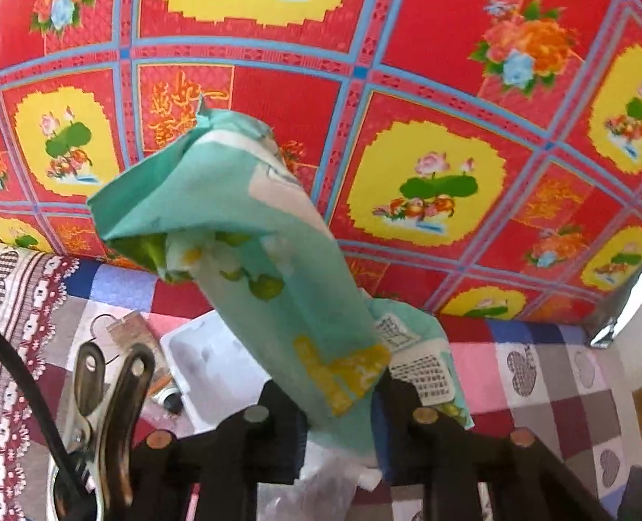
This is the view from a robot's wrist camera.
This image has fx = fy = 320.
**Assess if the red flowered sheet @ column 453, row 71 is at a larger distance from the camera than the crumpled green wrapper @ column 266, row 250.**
Yes

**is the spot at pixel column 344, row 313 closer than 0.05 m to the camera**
No

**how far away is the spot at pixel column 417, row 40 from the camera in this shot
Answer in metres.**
Approximately 0.146 m

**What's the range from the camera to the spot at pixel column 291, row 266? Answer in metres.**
Approximately 0.067 m

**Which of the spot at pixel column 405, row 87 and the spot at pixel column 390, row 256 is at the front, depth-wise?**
The spot at pixel column 405, row 87

